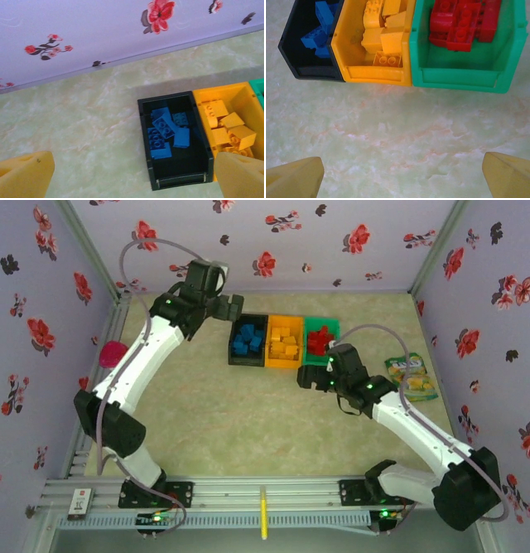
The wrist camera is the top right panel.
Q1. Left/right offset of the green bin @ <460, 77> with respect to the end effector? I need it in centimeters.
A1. right 7.6 cm

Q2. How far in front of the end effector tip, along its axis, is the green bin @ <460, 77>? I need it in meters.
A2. 0.129 m

